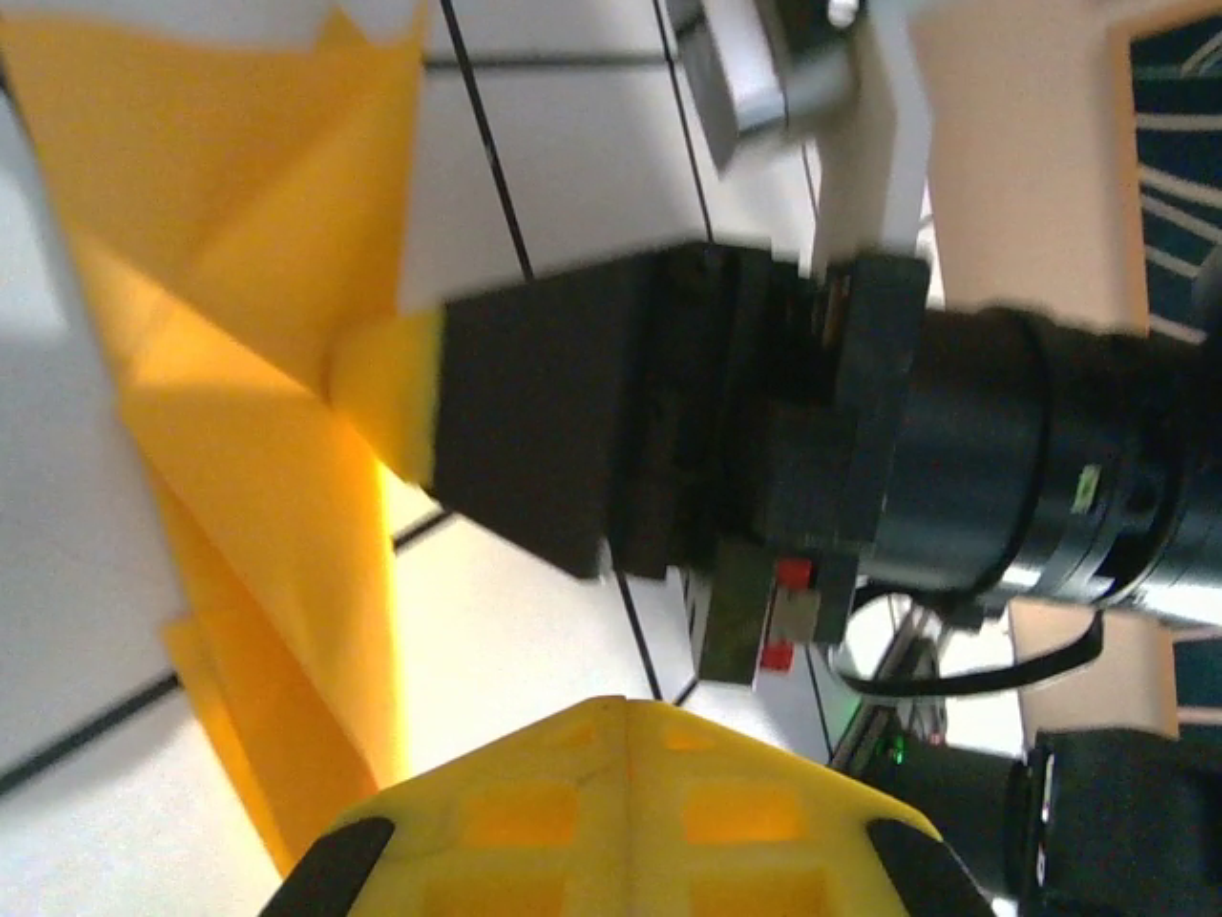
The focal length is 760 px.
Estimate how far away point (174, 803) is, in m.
0.132
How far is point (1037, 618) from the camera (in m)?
0.625
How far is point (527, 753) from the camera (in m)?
0.076
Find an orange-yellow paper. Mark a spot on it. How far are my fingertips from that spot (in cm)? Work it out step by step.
Where the fingertips would meet: pixel (618, 738), depth ≈ 9.4 cm
Orange-yellow paper: pixel (226, 186), depth ≈ 14.2 cm
Forward = object depth - fingertip depth = 14.2 - 9.4 = 4.8 cm
Right of the fingertips ≈ -7.4 cm
Down from the fingertips ≈ -8.7 cm
Distance = sqrt(forward^2 + right^2 + down^2) = sqrt(4.8^2 + (-7.4)^2 + (-8.7)^2) = 12.4 cm
